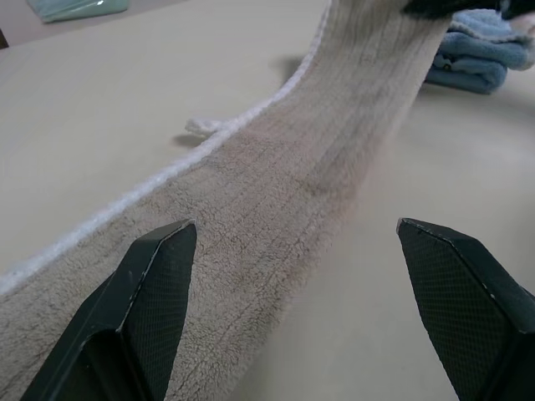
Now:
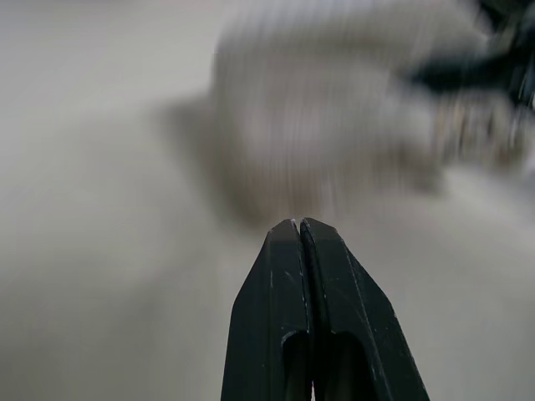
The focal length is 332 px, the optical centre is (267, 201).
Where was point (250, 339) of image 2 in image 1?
on the gripper
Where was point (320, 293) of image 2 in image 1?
on the gripper
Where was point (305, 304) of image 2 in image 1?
on the gripper
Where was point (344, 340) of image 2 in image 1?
on the gripper
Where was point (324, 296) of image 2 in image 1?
on the gripper
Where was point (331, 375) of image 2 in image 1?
on the gripper
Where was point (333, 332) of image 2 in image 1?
on the gripper
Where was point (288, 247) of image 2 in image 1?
on the gripper
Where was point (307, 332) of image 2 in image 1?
on the gripper
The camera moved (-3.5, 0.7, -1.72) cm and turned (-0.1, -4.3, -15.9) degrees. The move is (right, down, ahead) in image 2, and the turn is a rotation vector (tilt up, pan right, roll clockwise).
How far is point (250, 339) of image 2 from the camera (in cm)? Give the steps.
In image 1: it moves with the camera, so can't triangulate
Depth by eye: about 5.8 cm
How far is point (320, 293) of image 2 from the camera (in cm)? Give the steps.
In image 1: it moves with the camera, so can't triangulate
Depth by eye: about 6.3 cm
